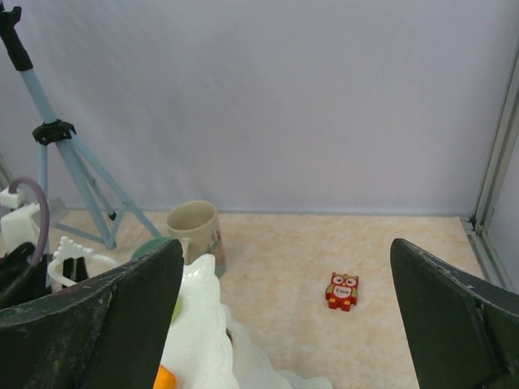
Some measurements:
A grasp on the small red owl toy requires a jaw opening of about 2.1 inches.
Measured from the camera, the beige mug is 26.0 inches away.
